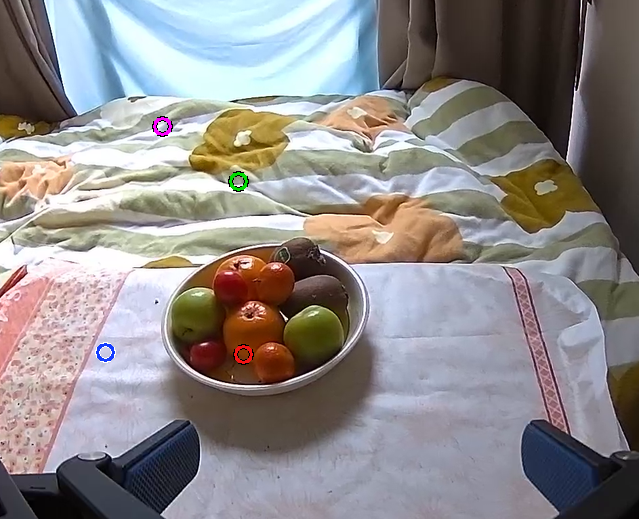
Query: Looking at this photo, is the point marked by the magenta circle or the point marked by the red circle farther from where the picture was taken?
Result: the point marked by the magenta circle
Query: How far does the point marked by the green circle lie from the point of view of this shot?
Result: 108 centimeters
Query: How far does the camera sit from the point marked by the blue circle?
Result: 49 centimeters
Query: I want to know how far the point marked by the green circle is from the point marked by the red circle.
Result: 69 centimeters
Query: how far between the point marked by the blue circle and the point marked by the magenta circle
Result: 96 centimeters
